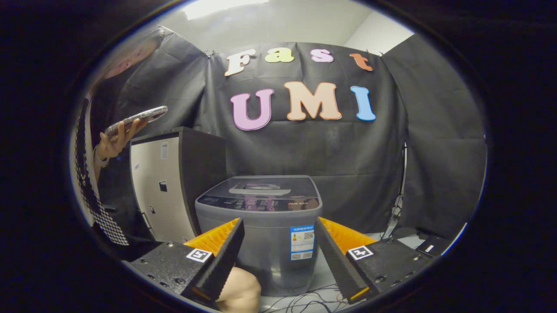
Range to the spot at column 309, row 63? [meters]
It's roughly 0.723 meters from the lens.
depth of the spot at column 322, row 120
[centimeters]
The depth is 74.2 centimeters.
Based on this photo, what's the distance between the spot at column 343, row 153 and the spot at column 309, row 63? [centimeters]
My estimate is 72.8 centimeters.
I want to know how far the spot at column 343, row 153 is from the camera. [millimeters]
747 millimeters from the camera.
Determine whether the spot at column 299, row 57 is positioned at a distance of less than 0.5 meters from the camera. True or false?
false
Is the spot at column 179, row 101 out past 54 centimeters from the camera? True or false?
true
